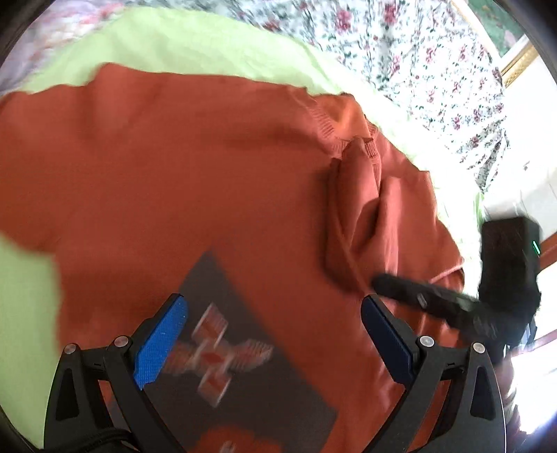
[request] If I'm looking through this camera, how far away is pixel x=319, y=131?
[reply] 21.9 cm from the camera.
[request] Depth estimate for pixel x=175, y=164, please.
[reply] Depth: 14.5 cm.
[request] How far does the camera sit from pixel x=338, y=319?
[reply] Depth: 15.5 cm.
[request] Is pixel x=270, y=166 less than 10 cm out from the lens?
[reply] No
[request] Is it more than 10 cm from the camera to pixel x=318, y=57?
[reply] Yes
